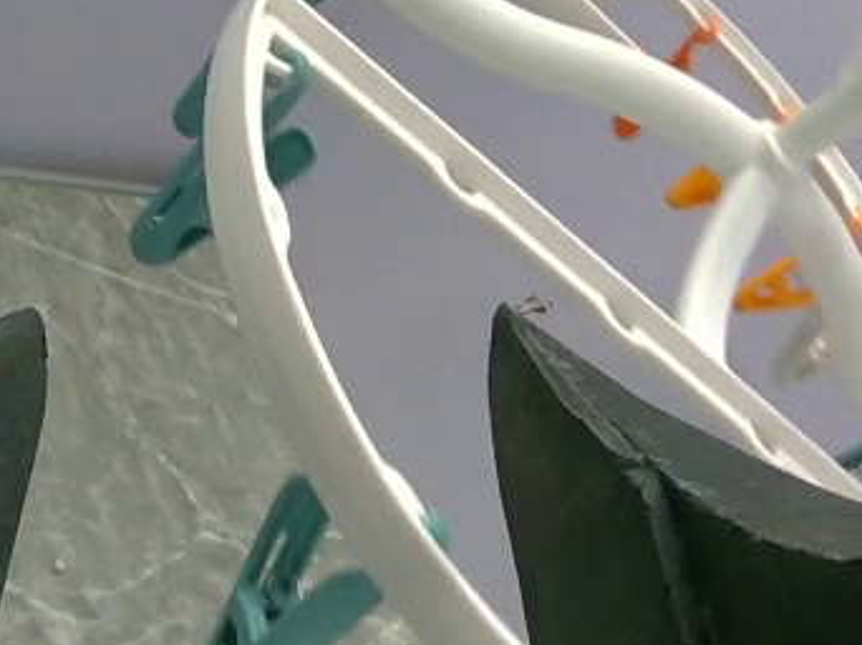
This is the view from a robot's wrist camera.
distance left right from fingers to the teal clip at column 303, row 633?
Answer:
0.7 centimeters to the right.
